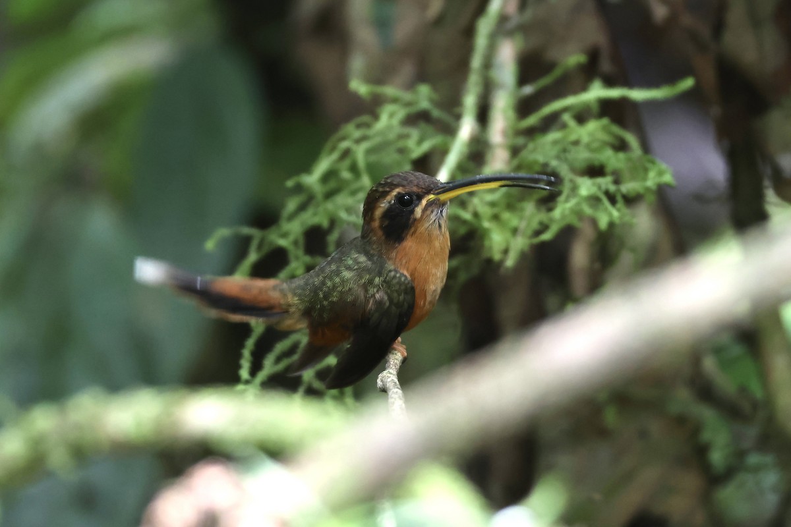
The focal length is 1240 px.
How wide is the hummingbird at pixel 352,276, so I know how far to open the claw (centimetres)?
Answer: I'd estimate 3.0 centimetres.
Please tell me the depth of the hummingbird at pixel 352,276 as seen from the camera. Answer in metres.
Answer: The camera is 0.319 metres from the hummingbird at pixel 352,276.
